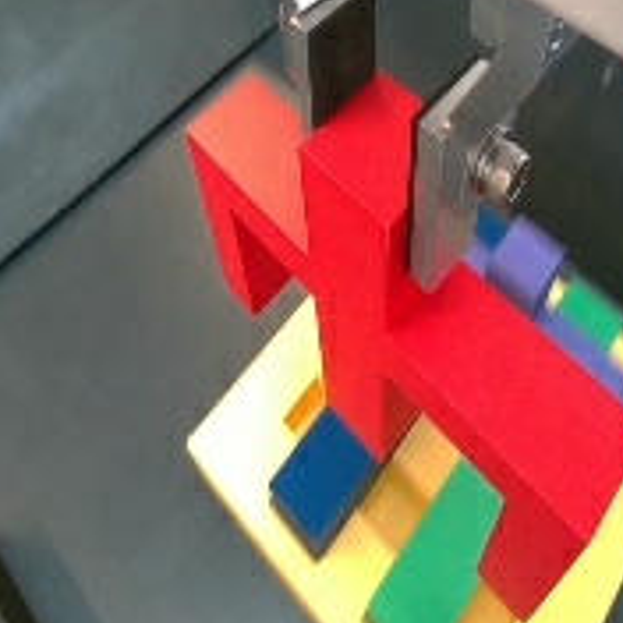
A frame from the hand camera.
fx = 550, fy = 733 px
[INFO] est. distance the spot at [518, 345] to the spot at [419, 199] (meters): 0.048
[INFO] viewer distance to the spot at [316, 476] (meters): 0.298
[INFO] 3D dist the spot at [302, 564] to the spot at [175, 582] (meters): 0.103
